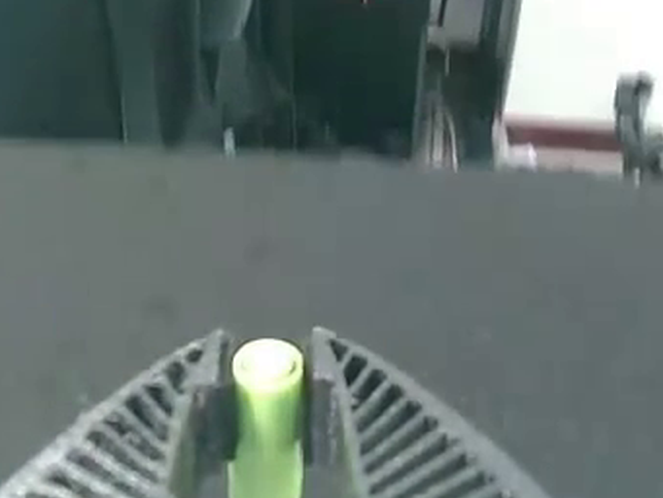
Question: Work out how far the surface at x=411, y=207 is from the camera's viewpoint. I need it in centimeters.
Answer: Depth: 41.4 centimeters.

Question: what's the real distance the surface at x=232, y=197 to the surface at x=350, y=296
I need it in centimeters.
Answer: Approximately 8.8 centimeters.

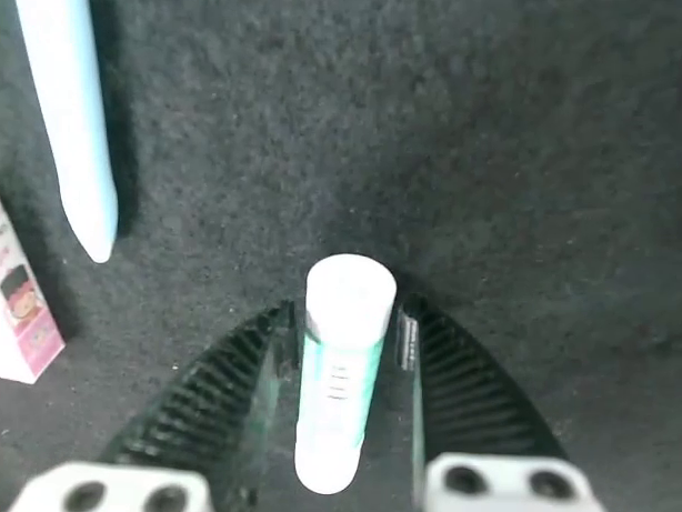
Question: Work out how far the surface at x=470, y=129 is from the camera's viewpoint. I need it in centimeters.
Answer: Depth: 9.9 centimeters.

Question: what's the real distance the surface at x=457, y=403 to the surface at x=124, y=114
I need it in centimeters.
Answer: Approximately 9.0 centimeters.

